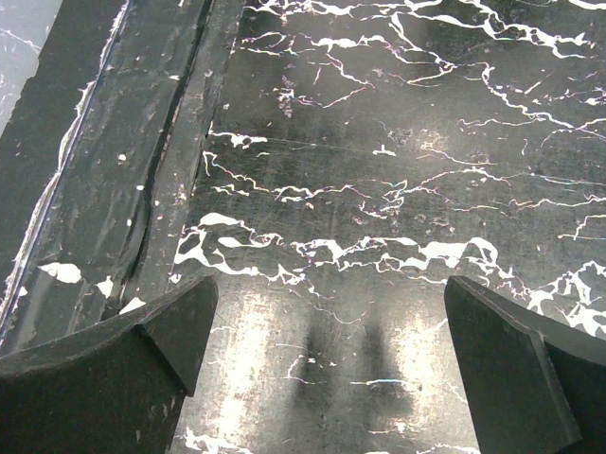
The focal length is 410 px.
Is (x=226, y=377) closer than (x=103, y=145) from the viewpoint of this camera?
Yes

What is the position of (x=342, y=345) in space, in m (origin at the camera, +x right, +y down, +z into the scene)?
(0.025, 0.075, 0.258)

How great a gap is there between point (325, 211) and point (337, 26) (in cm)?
16.1

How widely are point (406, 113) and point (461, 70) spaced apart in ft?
0.192

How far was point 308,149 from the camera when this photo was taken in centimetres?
30.2

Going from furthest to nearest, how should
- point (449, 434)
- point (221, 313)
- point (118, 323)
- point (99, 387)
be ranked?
point (221, 313), point (449, 434), point (118, 323), point (99, 387)

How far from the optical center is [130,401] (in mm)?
91

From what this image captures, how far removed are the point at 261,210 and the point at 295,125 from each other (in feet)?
0.234

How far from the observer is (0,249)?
0.300 meters

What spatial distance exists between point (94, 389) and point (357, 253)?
0.693ft

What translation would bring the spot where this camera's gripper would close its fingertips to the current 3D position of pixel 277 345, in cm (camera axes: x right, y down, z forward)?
(-2.5, 5.5, 11.4)

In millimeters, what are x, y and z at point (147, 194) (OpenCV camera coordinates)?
(-114, -24, 312)

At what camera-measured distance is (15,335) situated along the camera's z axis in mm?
283

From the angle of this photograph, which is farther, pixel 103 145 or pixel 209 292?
pixel 103 145

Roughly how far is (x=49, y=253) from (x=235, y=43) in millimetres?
210

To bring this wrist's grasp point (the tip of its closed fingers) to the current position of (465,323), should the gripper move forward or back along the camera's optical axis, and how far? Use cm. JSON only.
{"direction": "back", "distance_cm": 2.7}

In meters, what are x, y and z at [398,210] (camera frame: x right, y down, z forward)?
(0.066, -0.011, 0.282)

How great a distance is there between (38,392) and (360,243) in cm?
22.7

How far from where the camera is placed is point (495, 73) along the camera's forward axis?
0.307 metres

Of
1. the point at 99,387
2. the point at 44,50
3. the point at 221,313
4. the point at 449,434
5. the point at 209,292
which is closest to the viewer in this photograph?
the point at 99,387

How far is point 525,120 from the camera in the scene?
0.960 ft

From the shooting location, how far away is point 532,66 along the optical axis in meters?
0.306

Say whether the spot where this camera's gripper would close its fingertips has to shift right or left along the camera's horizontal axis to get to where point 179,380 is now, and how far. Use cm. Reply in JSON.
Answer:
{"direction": "left", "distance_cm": 4.4}

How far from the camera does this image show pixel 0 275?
0.294 m

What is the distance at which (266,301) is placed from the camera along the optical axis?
0.892ft

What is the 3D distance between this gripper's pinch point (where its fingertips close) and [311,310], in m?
0.123

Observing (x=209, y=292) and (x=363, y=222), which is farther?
(x=363, y=222)
